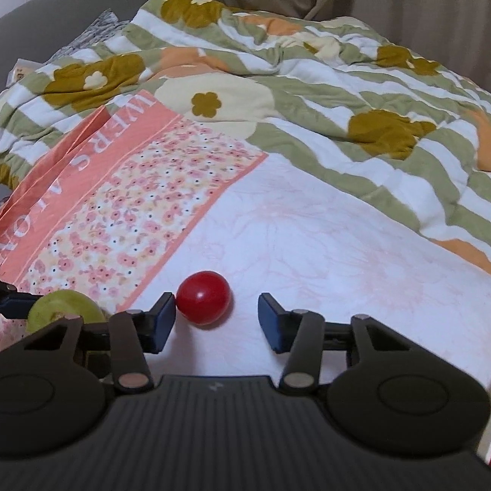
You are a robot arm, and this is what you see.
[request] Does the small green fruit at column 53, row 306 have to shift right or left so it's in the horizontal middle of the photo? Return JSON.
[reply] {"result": "right"}
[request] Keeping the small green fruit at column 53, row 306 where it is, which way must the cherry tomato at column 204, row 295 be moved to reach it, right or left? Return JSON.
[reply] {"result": "left"}
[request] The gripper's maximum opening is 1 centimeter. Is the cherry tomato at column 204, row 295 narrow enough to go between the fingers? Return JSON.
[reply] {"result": false}
